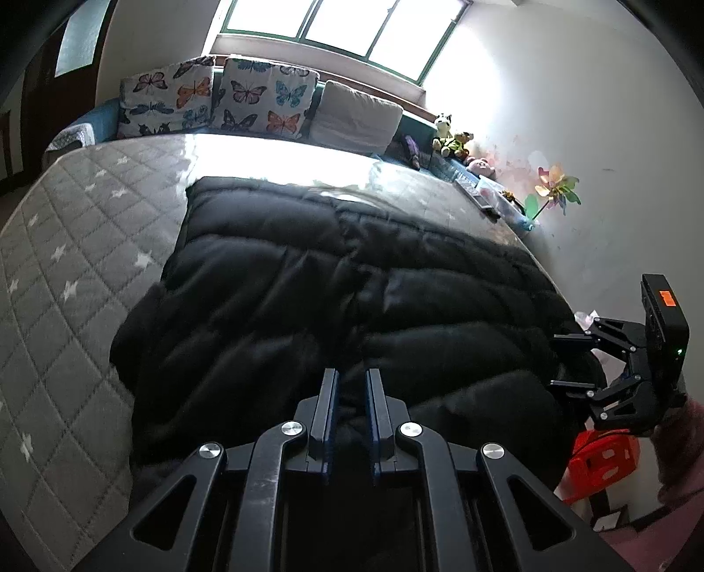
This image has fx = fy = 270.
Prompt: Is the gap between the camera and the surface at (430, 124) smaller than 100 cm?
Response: No

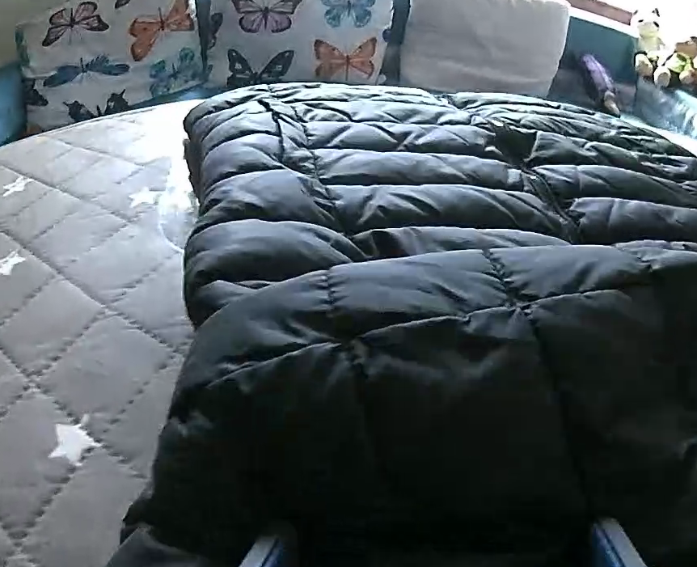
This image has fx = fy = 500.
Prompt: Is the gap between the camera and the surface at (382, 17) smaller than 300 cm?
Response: Yes

